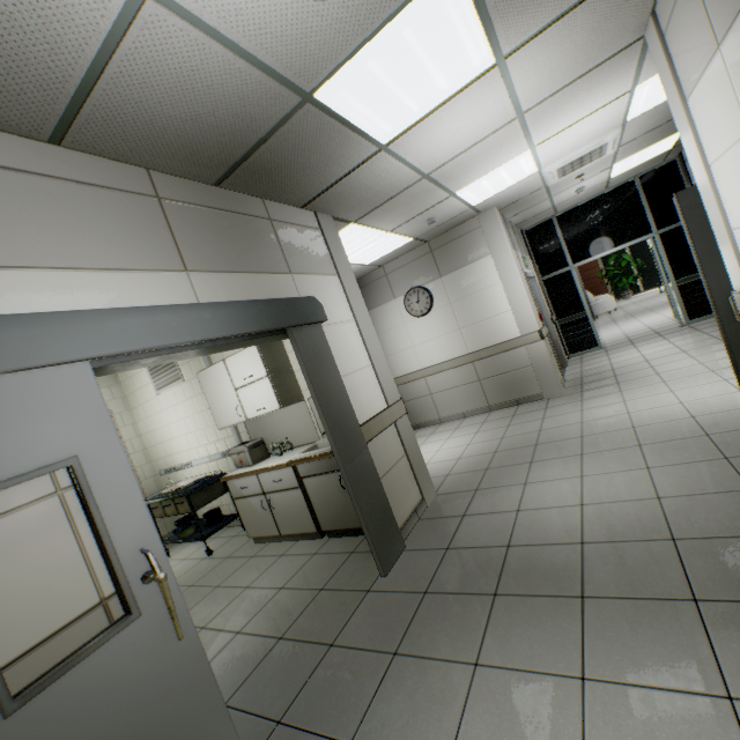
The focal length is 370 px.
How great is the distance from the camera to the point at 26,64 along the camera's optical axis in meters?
1.51

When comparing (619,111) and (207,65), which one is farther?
(619,111)

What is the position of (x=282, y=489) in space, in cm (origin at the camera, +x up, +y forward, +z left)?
(-135, 418, 99)

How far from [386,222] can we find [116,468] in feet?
14.0

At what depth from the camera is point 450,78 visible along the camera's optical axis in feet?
8.40

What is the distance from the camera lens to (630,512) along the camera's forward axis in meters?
2.62

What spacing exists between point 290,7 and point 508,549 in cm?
344

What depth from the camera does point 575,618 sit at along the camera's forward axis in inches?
77.2

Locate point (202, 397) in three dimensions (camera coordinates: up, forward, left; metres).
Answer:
(-0.40, 5.47, 2.47)

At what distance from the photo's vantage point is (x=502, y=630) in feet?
6.73

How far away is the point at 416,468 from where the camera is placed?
3943 millimetres

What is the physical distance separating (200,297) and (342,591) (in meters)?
2.49

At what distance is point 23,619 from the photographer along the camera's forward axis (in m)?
1.36

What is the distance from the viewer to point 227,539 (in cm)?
527

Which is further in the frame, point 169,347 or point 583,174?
point 583,174

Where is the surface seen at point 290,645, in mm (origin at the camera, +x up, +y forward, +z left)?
(-1920, 2576, 551)

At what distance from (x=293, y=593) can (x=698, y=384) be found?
507 centimetres

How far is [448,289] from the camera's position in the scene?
264 inches

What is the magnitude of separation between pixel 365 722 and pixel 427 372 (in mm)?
5716

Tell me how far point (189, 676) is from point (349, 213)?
406cm

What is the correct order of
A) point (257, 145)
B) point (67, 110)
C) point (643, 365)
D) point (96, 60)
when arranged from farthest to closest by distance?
point (643, 365)
point (257, 145)
point (67, 110)
point (96, 60)

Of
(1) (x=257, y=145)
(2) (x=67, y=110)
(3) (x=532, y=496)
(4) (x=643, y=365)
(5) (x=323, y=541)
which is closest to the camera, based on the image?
(2) (x=67, y=110)
